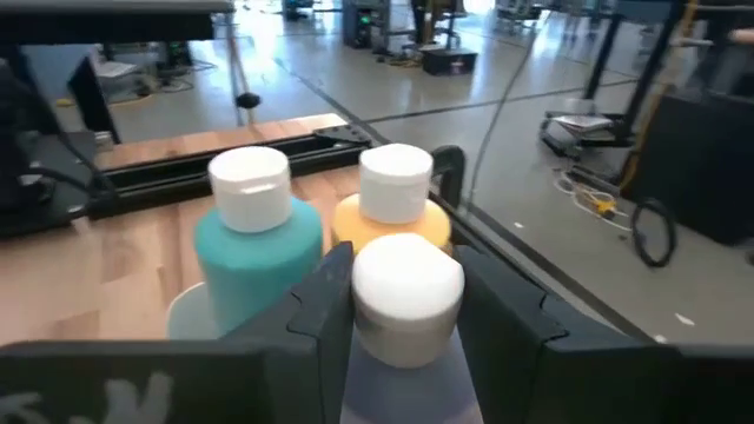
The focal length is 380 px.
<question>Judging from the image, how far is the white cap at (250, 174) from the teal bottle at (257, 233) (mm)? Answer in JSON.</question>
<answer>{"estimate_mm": 23}</answer>
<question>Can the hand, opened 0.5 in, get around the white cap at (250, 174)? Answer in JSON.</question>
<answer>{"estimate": false}</answer>
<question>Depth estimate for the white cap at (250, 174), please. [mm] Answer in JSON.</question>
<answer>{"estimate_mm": 132}</answer>
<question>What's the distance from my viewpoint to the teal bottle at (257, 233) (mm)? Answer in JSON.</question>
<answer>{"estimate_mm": 140}</answer>
